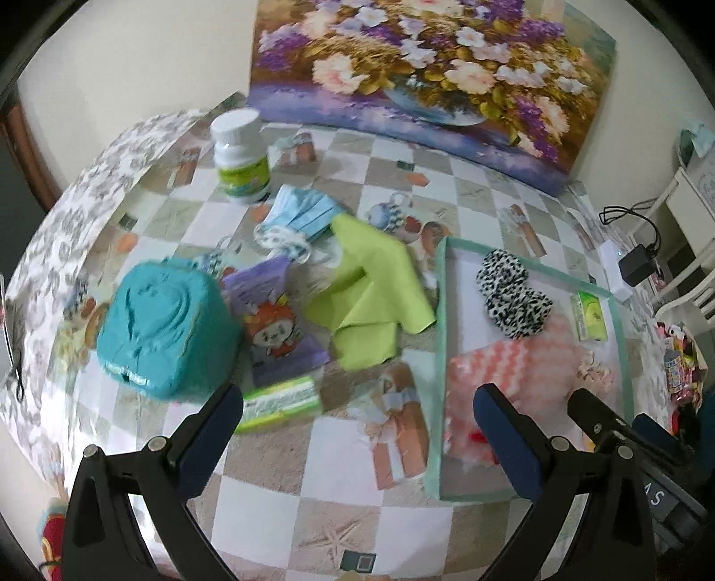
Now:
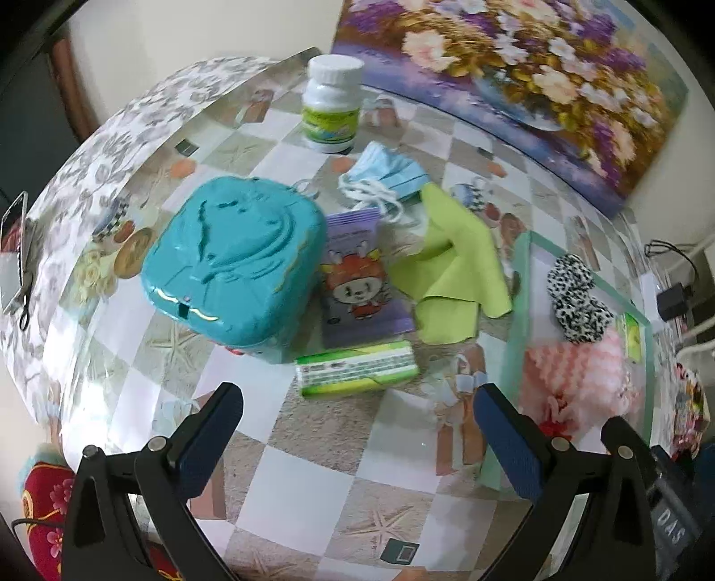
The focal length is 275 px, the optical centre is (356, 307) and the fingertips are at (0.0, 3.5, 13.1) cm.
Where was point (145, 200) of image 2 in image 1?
[100, 278]
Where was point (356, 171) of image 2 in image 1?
[271, 219]
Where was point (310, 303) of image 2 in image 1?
[239, 350]
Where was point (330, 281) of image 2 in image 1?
[249, 330]
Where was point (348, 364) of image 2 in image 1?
[268, 400]
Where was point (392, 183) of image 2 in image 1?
[301, 223]
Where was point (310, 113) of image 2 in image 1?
[222, 173]
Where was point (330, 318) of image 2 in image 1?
[255, 362]
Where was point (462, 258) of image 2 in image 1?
[376, 282]
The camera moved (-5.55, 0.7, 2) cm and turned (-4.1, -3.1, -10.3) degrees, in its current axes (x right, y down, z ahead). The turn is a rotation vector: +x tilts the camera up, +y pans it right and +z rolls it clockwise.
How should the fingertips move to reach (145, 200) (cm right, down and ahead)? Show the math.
In image 1: (100, 278)
Lens distortion: too large to triangulate
Estimated depth ≈ 19.9 cm
Right of the camera ≈ -21.2 cm
Down from the camera ≈ -10.7 cm
Offset = (right, down, depth) - fingertips = (-21.2, -10.7, 19.9) - (0.0, 3.5, 13.1) = (-21.2, -14.2, 6.8) cm
Would closing now pinch that exact spot? no
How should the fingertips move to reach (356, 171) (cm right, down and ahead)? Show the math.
In image 1: (271, 219)
Lens distortion: too large to triangulate
Estimated depth ≈ 24.3 cm
Right of the camera ≈ 0.0 cm
Down from the camera ≈ -13.1 cm
Offset = (right, down, depth) - fingertips = (0.0, -13.1, 24.3) - (0.0, 3.5, 13.1) = (0.0, -16.6, 11.2) cm
Would closing now pinch that exact spot? no
